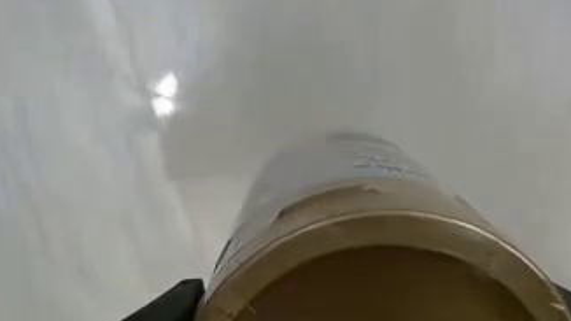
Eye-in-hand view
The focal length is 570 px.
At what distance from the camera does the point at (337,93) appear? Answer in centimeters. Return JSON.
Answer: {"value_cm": 27.6}
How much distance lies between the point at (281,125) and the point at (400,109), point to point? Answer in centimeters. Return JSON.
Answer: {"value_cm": 5.8}
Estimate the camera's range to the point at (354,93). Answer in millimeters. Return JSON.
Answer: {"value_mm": 276}
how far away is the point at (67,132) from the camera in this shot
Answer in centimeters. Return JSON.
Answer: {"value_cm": 27.5}
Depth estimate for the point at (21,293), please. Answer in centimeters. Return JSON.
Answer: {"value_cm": 28.4}
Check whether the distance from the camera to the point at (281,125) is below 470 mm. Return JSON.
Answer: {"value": true}
